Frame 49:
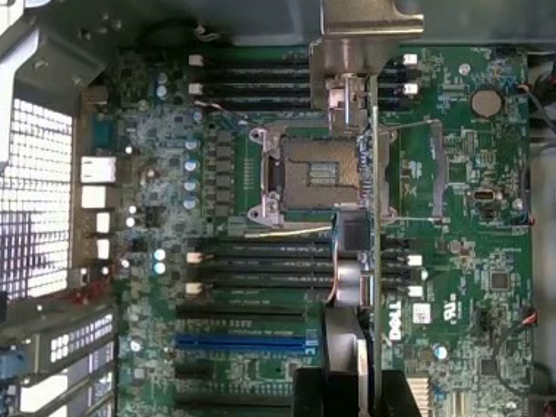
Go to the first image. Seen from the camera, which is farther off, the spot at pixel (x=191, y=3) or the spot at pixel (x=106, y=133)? The spot at pixel (x=106, y=133)
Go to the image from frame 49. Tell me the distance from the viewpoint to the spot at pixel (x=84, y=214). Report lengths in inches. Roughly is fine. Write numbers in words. Sixteen inches
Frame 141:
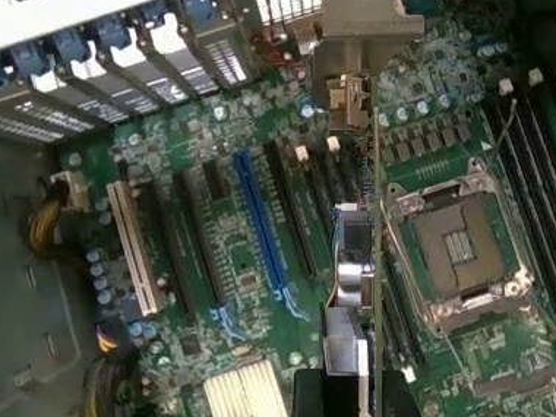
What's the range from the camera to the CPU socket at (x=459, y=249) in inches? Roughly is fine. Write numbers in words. Fourteen inches
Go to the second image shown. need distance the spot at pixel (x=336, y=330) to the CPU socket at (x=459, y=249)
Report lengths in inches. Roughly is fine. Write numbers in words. Ten inches
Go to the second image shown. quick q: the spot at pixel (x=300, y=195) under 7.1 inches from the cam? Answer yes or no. No
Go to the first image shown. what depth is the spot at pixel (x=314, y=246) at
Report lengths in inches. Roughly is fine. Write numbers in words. Sixteen inches
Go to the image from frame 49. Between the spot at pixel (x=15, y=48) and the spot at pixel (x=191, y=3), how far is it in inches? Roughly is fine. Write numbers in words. Four inches
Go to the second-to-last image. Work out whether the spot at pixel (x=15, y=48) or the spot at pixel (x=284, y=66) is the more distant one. The spot at pixel (x=284, y=66)
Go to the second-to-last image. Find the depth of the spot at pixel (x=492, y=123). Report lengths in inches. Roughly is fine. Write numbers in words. Fifteen inches
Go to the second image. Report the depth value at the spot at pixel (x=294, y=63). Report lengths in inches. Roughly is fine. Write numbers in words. Fifteen inches
